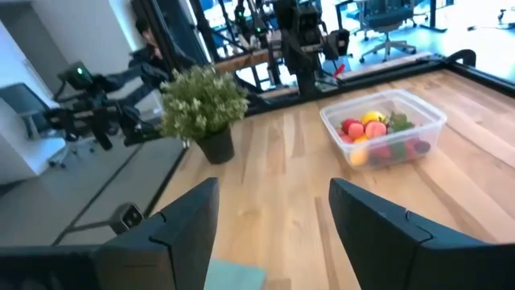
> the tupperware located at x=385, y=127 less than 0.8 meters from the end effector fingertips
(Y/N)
Y.
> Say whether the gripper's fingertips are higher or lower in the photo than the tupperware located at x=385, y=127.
Lower.
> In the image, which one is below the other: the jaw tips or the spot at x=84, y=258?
The spot at x=84, y=258.
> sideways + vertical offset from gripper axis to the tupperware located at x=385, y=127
Right 0.206 meters / down 0.071 meters.
